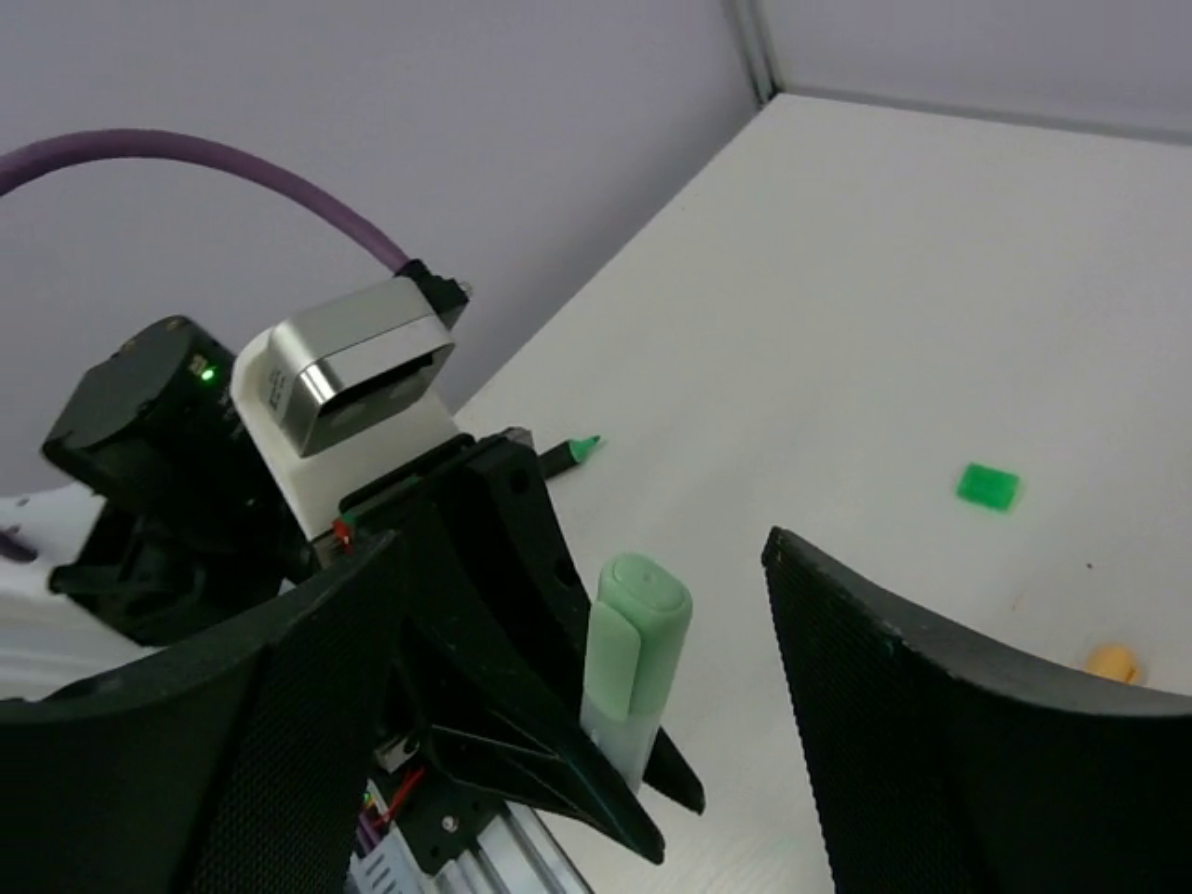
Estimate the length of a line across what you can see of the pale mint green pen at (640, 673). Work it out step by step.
Physical size ~ 2.2 cm
Opposite edges: (585, 658), (671, 682)
Apparent size = sqrt((671 - 585)**2 + (682 - 658)**2) = 89 px
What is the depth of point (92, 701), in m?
0.07
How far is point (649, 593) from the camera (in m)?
0.16
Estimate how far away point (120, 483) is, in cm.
23.5
